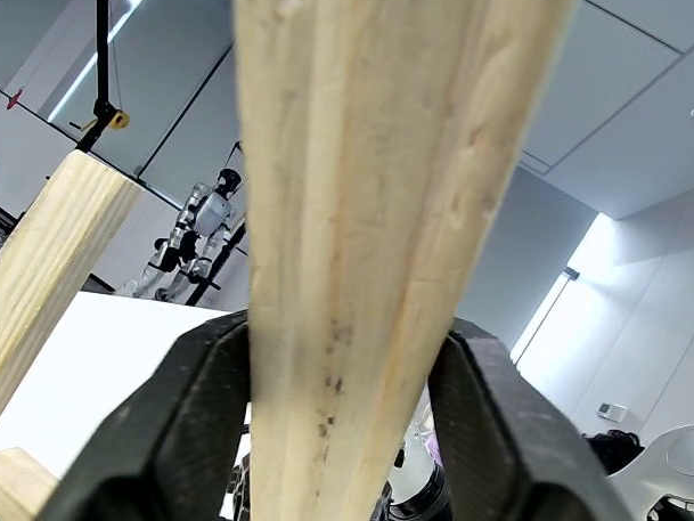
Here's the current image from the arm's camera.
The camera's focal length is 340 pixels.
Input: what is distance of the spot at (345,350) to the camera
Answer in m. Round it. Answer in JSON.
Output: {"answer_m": 0.07}
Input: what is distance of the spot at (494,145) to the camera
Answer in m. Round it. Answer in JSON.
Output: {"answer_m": 0.05}
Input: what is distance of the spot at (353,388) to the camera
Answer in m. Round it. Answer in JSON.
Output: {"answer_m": 0.07}
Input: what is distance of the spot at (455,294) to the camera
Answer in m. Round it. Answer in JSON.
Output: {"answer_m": 0.06}
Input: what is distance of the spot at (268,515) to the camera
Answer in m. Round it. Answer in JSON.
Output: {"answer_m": 0.10}
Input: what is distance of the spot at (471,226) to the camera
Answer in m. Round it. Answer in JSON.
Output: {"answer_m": 0.06}
